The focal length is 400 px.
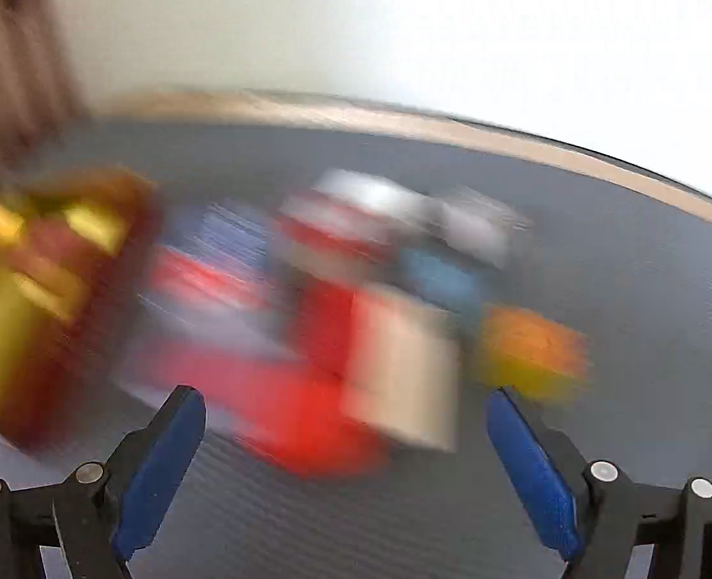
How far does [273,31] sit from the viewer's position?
1.444 ft

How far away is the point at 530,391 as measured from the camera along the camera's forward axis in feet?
0.61

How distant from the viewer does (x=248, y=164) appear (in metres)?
0.37

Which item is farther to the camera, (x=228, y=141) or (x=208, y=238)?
(x=228, y=141)

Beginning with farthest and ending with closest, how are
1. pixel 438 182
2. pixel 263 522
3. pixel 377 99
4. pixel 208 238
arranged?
1. pixel 377 99
2. pixel 438 182
3. pixel 208 238
4. pixel 263 522

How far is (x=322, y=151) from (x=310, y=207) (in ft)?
0.54

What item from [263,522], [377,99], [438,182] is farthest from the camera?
[377,99]

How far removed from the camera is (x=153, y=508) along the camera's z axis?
0.07 meters

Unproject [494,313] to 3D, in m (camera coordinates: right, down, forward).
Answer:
(0.084, 0.015, 0.230)

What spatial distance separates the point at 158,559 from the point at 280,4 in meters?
0.56

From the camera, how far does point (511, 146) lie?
370mm

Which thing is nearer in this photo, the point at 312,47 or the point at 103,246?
the point at 103,246

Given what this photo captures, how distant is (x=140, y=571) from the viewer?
0.13 m

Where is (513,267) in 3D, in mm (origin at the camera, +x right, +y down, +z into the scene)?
(108, -15, 257)

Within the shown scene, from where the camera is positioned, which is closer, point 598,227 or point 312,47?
point 598,227

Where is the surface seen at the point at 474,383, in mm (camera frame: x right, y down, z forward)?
(62, 50, 198)

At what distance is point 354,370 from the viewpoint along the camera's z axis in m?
0.19

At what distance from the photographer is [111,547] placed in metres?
0.05

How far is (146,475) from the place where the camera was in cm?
6.9

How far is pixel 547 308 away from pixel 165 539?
24.9 centimetres

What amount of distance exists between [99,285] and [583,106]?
49.3 cm

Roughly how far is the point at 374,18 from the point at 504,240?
0.31m

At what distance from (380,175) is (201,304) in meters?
0.20
